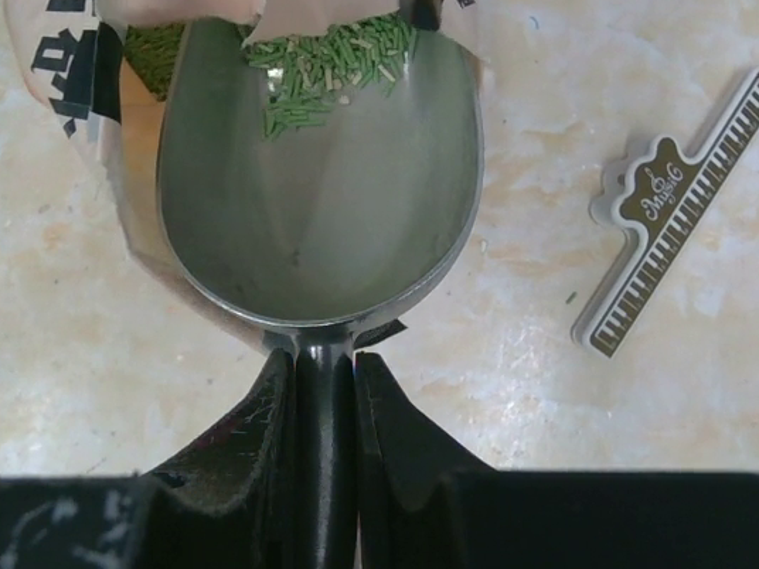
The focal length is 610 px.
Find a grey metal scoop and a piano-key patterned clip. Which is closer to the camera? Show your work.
Grey metal scoop: at (319, 208), depth ≈ 15.9 cm
Piano-key patterned clip: at (673, 208), depth ≈ 26.9 cm
Depths: 15.9 < 26.9
Answer: grey metal scoop
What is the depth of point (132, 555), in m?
0.033
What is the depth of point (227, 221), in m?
0.153
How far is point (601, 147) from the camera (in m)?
0.283
